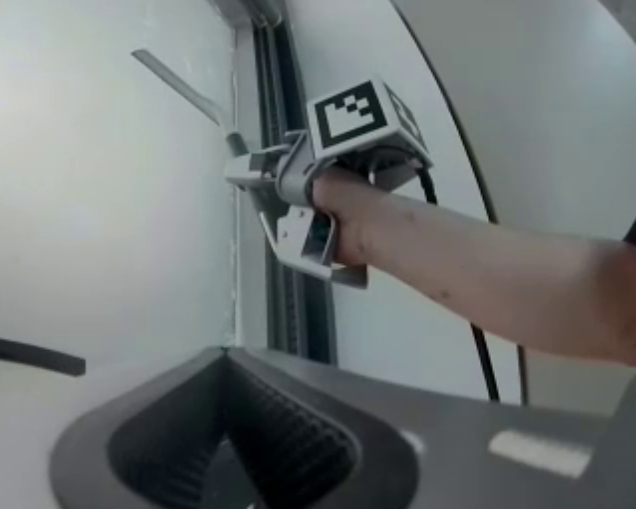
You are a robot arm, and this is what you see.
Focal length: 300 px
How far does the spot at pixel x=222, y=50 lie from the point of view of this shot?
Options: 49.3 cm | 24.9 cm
49.3 cm
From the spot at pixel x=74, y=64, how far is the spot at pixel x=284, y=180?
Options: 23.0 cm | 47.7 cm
23.0 cm
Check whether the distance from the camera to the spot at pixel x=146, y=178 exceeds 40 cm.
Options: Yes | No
No
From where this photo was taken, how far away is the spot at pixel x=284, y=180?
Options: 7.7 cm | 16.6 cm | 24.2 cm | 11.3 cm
24.2 cm
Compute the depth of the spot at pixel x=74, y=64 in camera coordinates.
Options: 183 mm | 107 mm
183 mm
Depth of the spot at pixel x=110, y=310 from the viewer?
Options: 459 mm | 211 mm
211 mm
